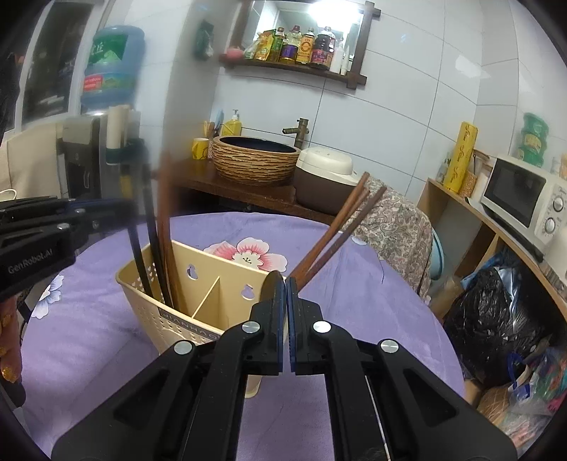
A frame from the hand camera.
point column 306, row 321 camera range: 9cm
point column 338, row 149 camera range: 106cm
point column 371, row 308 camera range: 37cm
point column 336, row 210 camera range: 72cm
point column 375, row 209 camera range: 72cm
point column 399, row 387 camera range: 5cm
